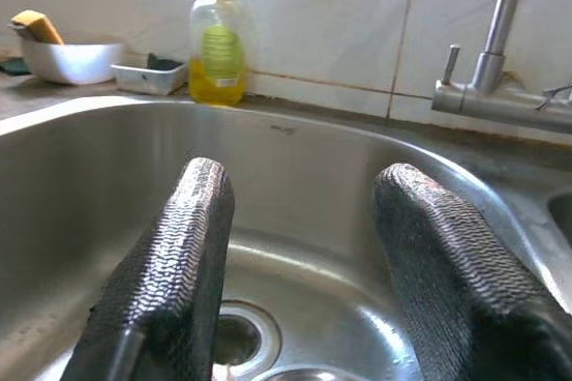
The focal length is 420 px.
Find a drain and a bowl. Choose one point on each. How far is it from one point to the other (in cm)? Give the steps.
Drain: pixel (247, 343), depth ~ 43.5 cm
Bowl: pixel (82, 62), depth ~ 51.5 cm
Offset across the image ~ 37.2 cm
Depth offset = 51.5 - 43.5 = 8.0 cm
Total distance = sqrt(offset across the image**2 + depth offset**2) = sqrt(37.2**2 + 8.0**2) = 38.1 cm
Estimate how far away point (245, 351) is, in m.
0.426
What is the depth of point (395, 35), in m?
0.486
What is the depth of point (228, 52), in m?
0.488
